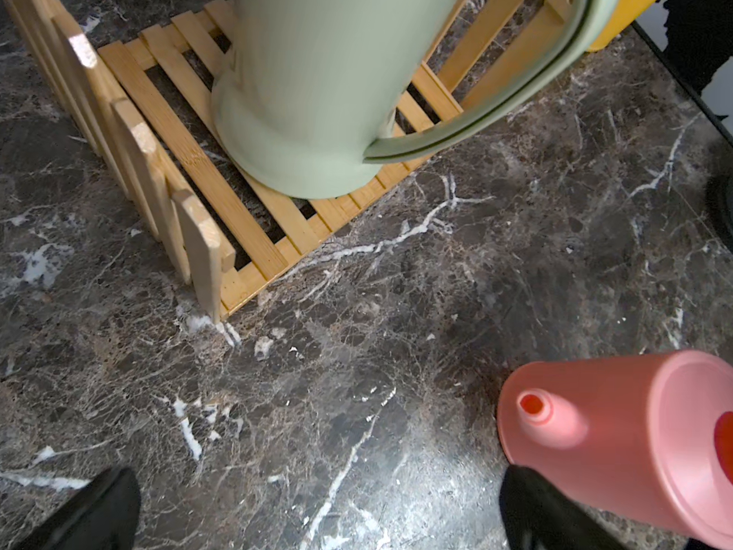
[request] How far is the point at (272, 513) from where the picture was taken (inches)? Answer in a sentence.
[reply] It's 9.7 in away.
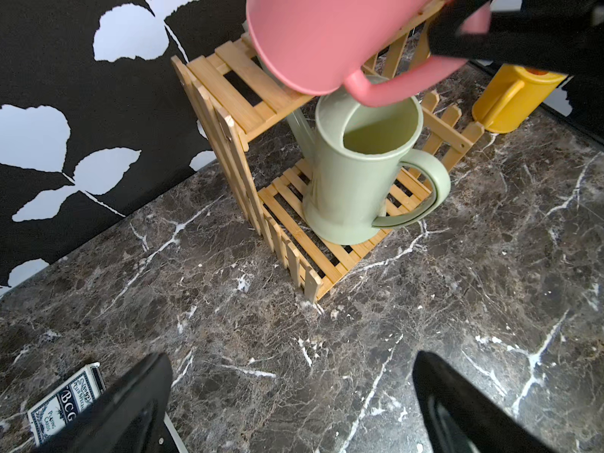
[request] How far is the point at (113, 74) from where the picture was taken (inches)? Answer in a sentence.
[reply] It's 12.8 in away.
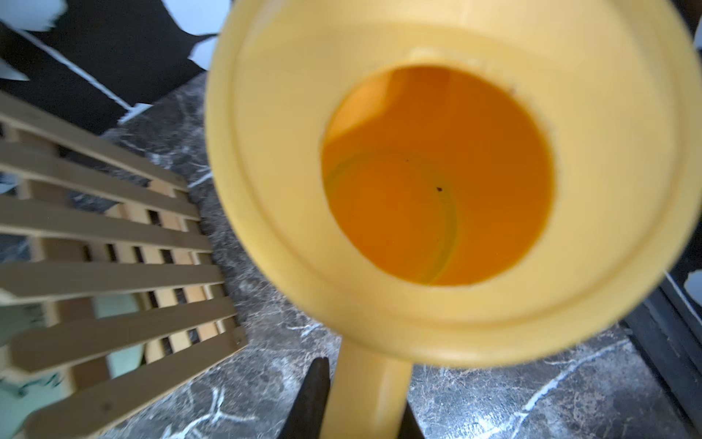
[request] How far is the point at (338, 397) from where the picture was taken (inches)? Answer in a sentence.
[reply] It's 2.2 in away.
